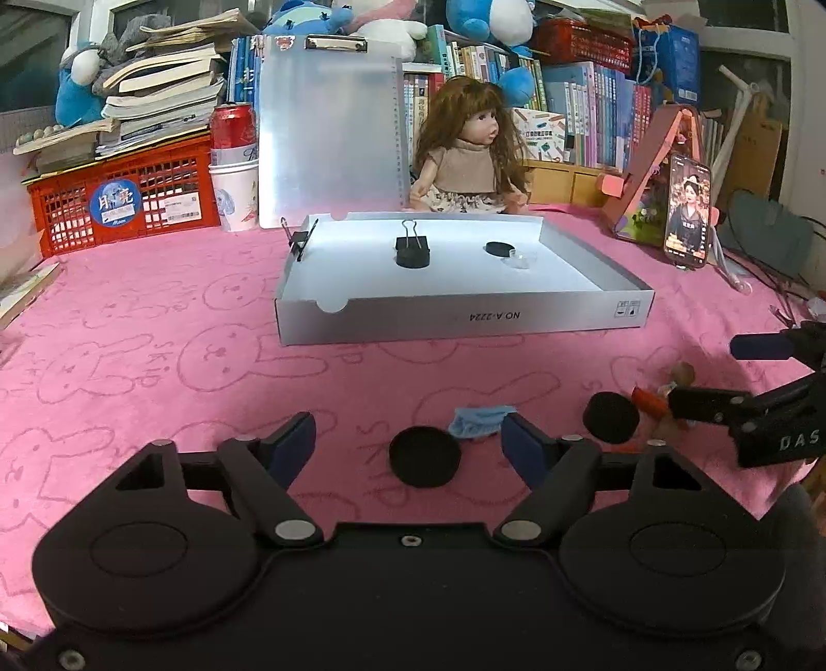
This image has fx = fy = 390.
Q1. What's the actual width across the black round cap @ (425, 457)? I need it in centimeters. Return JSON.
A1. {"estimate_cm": 3.4}

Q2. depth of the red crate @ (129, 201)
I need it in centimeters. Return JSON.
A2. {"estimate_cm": 46.9}

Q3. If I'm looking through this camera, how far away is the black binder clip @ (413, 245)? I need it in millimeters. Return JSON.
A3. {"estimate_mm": 402}

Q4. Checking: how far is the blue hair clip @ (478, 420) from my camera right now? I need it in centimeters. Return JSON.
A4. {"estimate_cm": 18.4}

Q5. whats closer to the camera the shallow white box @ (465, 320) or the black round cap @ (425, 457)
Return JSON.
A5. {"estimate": "black round cap"}

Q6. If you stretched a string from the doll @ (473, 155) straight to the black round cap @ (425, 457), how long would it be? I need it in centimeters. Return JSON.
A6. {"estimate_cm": 49.0}

